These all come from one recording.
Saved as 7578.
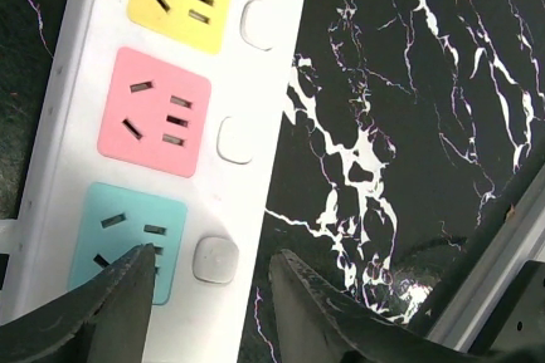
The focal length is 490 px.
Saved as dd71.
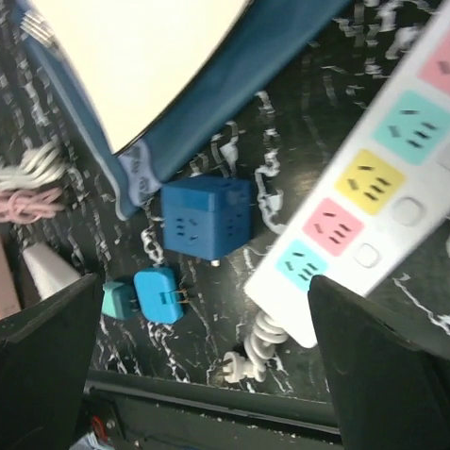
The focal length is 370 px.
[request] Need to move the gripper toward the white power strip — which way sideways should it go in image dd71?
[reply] right
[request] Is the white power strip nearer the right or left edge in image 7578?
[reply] left
